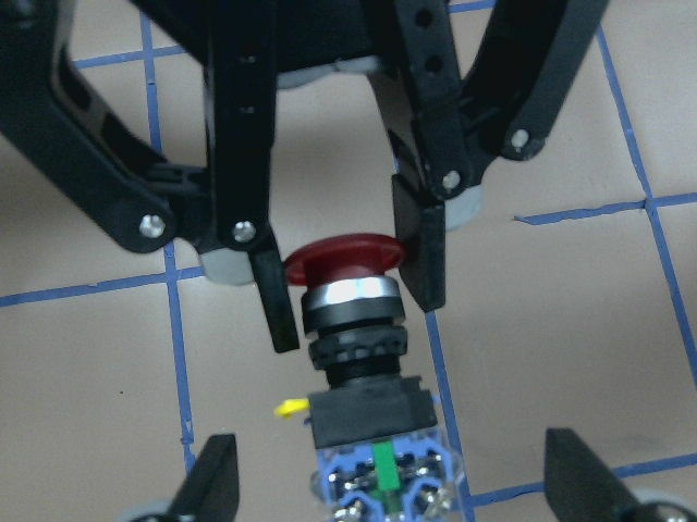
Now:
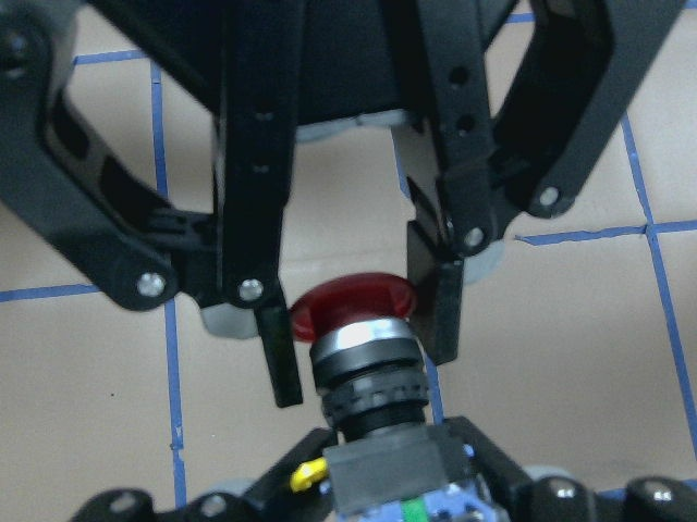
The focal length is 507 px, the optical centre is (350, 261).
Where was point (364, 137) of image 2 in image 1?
[359, 126]
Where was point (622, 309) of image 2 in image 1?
[625, 284]
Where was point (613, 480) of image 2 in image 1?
[627, 455]
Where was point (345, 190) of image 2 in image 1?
[343, 180]
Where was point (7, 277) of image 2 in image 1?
[12, 281]
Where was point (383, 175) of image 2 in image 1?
[380, 163]
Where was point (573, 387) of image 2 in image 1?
[580, 364]
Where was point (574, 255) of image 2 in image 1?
[574, 232]
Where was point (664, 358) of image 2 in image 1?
[670, 331]
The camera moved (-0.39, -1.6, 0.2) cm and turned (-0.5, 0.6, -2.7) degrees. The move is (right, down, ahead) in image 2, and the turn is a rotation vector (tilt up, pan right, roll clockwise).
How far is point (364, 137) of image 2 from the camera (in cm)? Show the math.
Match in image 1: (359, 126)
Lens distortion: small
With the camera's turn undone = (359, 126) rotated by (0.5, -0.6, 2.7) degrees = (360, 122)
Parallax in y = 122 - 137 = -15 px
Pixels from centre = 122 - 261 = -139 px
Depth = (focal length * move down - pixels from centre * move ahead) / parallax = (507 * (-1.6) - (-139) * 0.2) / (-15) = (-811.2 - (-27.8)) / (-15) = -783.4 / (-15) = 52.2 cm
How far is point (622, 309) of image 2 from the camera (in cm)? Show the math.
Match in image 1: (625, 284)
Lens distortion: small
With the camera's turn undone = (625, 284) rotated by (0.5, -0.6, 2.7) degrees = (617, 292)
Parallax in y = 292 - 309 = -17 px
Pixels from centre = 292 - 261 = 31 px
Depth = (focal length * move down - pixels from centre * move ahead) / parallax = (507 * (-1.6) - 31 * 0.2) / (-17) = (-811.2 - 6.2) / (-17) = -817.4 / (-17) = 48.1 cm
